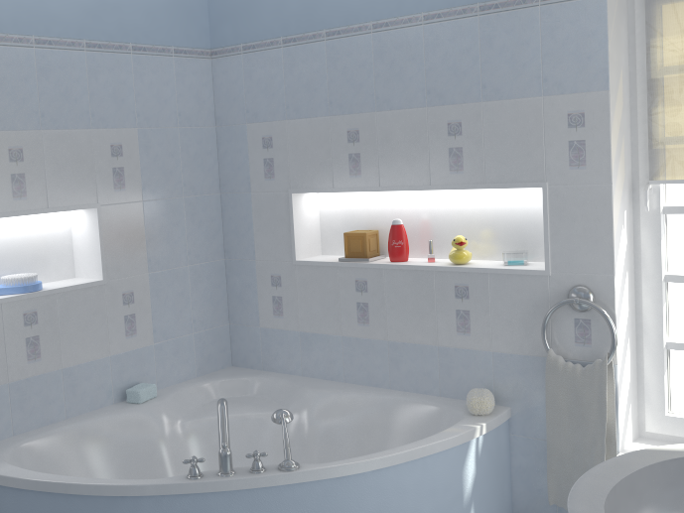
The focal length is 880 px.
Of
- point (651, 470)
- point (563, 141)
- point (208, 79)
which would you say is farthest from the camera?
point (208, 79)

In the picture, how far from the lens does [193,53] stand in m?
4.22

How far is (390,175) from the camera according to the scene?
377cm

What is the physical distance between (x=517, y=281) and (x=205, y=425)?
1.52 meters

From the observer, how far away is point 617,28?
3.22 metres

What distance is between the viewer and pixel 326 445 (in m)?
3.85

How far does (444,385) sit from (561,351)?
559 millimetres

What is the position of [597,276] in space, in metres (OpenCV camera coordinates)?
(0.94, 0.07, 3.28)

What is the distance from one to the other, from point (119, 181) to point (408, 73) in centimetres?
136

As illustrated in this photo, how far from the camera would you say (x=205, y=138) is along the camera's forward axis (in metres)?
4.30

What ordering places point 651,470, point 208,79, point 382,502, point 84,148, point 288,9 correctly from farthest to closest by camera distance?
point 208,79 > point 288,9 > point 84,148 > point 382,502 > point 651,470

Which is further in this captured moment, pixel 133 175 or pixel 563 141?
pixel 133 175

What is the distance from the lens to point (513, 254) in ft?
11.7

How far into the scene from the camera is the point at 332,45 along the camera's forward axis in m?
3.87

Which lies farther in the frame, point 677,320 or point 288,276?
point 288,276

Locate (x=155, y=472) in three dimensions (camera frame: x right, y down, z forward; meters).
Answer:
(-0.80, 0.92, 3.74)

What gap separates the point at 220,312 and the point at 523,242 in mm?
1596

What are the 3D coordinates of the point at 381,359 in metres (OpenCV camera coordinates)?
(0.17, 0.46, 3.92)

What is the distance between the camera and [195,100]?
13.9 feet

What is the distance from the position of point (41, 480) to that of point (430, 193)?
1.97 meters

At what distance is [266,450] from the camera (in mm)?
3923

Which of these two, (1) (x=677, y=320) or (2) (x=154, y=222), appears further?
(2) (x=154, y=222)

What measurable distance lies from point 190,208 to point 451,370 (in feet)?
4.85
